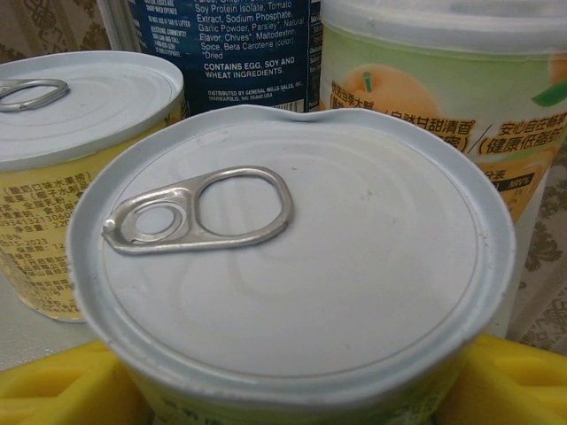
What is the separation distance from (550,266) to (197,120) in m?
0.455

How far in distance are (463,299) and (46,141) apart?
0.302ft

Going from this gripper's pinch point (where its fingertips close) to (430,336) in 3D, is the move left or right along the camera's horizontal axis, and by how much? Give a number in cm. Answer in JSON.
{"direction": "right", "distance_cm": 1.7}

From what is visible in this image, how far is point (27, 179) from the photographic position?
77 mm

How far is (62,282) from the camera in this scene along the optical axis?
9.8cm

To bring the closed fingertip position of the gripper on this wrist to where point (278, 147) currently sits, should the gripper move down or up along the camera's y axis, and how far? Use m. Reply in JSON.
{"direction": "up", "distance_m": 0.049}

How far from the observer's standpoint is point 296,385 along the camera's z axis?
3.7 cm

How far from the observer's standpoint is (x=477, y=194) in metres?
0.061

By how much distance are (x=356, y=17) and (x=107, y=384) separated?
0.093 m

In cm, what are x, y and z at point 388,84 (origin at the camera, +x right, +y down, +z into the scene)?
(2.4, -3.0, 8.0)

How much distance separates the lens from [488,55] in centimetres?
6.8

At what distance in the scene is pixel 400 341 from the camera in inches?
1.63

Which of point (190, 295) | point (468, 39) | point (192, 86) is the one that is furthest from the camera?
point (192, 86)

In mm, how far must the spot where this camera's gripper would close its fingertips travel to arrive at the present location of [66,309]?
71

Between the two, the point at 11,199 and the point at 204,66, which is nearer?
the point at 11,199

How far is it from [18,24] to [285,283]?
23.96 inches

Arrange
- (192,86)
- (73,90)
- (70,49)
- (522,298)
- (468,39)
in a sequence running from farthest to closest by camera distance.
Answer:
(70,49) > (522,298) > (192,86) > (73,90) > (468,39)

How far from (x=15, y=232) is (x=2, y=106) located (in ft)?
0.118

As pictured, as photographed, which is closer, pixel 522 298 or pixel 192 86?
pixel 192 86

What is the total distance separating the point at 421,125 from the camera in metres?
0.081

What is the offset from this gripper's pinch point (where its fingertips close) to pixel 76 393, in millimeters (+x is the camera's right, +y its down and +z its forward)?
(-38, -4, -33)

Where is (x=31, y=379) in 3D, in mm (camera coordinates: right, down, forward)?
(-49, 32, 66)

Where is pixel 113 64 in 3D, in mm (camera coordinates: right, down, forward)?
(-60, -52, 119)

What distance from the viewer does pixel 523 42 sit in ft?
0.217

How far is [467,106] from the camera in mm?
75

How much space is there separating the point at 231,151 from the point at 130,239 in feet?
0.094
